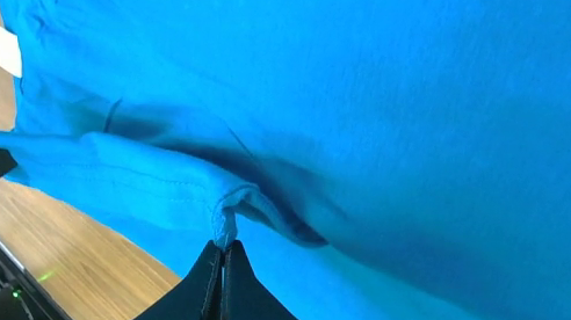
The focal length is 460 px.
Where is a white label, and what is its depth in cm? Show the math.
Position in the image: (9, 52)
Edge pixels: (6, 30), (11, 73)
Apparent span = √((11 - 6)² + (73 - 30)²) = 43 px
Physical span ≈ 2.6 cm
Distance from the camera = focal length × physical span / apparent span = 460 × 2.6 / 43 = 27.8 cm
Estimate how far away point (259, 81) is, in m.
0.143
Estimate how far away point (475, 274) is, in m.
0.123
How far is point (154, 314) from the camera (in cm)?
8.7
